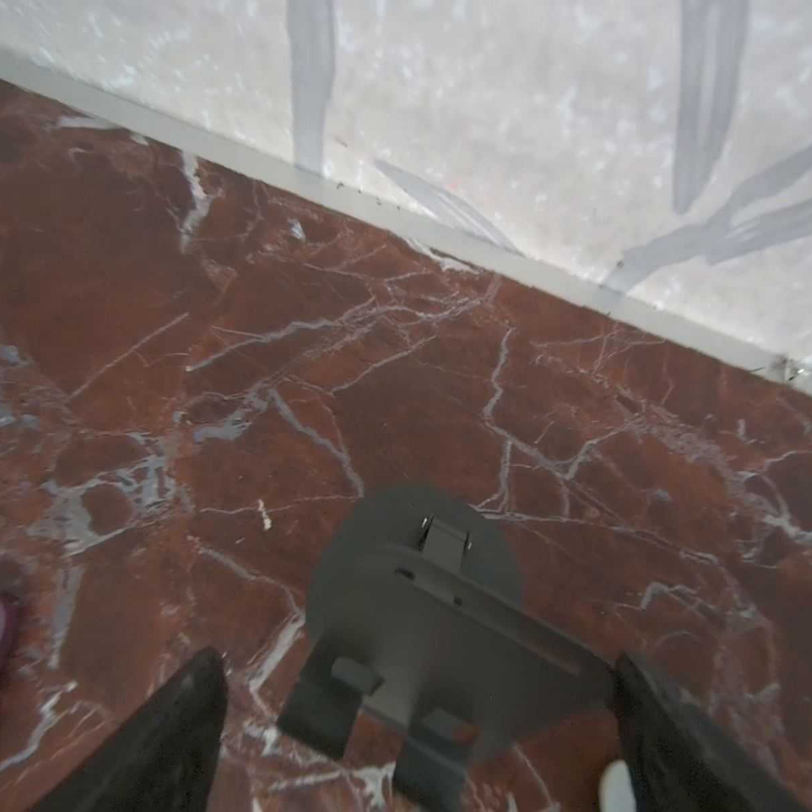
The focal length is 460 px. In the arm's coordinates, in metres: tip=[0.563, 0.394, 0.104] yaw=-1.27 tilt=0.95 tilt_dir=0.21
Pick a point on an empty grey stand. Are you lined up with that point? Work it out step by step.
Empty grey stand: pixel (414, 634)
Going straight down, the gripper lands at: (396, 669)
Error right in the image ≈ 0.003 m
Error up in the image ≈ 0.007 m
Image right, in the arm's axes = (cos(yaw), sin(yaw)) = (cos(-1.27), sin(-1.27)) = (0.296, -0.955)
Image up, in the arm's axes = (-sin(yaw), cos(yaw)) = (0.955, 0.296)
Move = error right × image right + error up × image up = 0.003 × (0.296, -0.955) + 0.007 × (0.955, 0.296) = (0.008, -0.001) m
New position = tip + move = (0.563, 0.394) + (0.008, -0.001) = (0.571, 0.393) m
Length of the move = √(0.008² + (-0.001)²) = 0.008 m
Lined up (within 0.02 m)? 0.008 < 0.02, so yes
